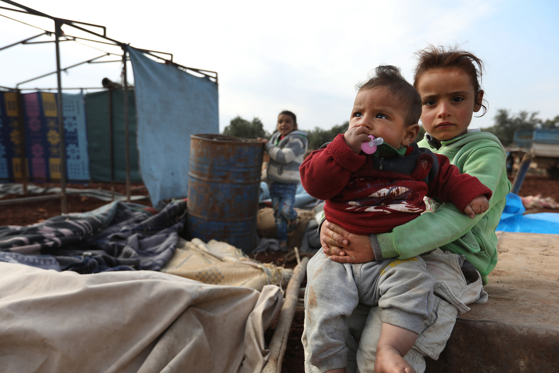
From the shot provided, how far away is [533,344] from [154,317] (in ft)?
5.30

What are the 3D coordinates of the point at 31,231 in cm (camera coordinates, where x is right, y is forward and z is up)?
(-241, 311, -44)

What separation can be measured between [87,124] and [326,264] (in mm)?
7710

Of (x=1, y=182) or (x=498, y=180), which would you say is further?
(x=1, y=182)

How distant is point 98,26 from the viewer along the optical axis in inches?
170

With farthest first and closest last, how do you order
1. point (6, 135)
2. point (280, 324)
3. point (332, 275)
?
point (6, 135), point (280, 324), point (332, 275)

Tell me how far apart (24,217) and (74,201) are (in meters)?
1.33

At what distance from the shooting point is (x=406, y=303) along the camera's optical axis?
1057 mm

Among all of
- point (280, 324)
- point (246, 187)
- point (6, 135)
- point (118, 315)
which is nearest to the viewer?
point (118, 315)

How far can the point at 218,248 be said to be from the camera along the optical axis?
12.2 feet

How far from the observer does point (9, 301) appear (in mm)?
1400

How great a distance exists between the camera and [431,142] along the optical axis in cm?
167

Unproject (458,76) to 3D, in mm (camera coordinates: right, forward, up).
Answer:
(794, 1420, 487)

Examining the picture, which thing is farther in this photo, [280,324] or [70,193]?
[70,193]

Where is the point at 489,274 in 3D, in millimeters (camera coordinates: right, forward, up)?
(1242, 1886, -521)

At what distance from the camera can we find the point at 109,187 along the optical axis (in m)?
8.99

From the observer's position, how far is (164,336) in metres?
1.57

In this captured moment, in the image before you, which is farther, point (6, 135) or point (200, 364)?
point (6, 135)

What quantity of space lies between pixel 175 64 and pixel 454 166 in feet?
18.0

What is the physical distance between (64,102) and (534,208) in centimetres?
1044

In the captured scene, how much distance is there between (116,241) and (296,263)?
2.11m

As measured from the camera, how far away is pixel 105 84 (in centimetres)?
662

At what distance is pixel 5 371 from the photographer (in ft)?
4.16
